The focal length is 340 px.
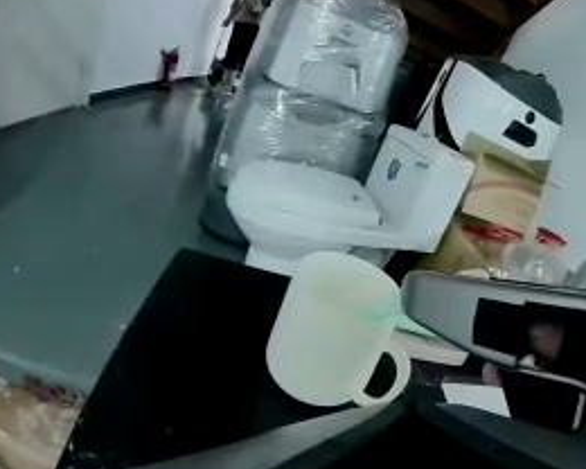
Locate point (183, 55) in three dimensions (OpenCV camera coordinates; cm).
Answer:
(-132.7, -200.3, 379.5)

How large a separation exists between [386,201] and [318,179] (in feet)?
0.775

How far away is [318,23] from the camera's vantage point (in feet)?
3.663

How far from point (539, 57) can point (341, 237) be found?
156.7 centimetres

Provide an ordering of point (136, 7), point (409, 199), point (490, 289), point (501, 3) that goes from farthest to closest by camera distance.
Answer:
point (136, 7), point (501, 3), point (409, 199), point (490, 289)

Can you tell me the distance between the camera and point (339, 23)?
1.110 metres

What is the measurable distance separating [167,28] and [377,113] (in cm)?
287.9

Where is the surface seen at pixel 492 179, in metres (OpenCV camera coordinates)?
(0.654, -0.195, 0.996)

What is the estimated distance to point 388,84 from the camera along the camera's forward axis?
1264 mm

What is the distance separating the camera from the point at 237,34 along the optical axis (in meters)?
4.341

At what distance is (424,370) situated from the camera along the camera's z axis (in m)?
0.315

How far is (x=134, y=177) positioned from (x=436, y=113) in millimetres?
1565

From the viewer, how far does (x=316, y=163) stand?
134.7 centimetres

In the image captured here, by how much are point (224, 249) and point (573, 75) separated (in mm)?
1792

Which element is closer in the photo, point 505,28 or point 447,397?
point 447,397

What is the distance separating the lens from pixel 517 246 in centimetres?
105.2

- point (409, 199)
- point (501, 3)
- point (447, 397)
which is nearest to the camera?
point (447, 397)

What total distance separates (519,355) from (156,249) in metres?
1.424

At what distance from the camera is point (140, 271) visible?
1262 mm

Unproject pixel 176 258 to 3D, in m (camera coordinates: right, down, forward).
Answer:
(-0.126, 0.025, 0.383)

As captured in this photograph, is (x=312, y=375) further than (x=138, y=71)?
No

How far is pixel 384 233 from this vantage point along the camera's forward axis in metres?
1.001
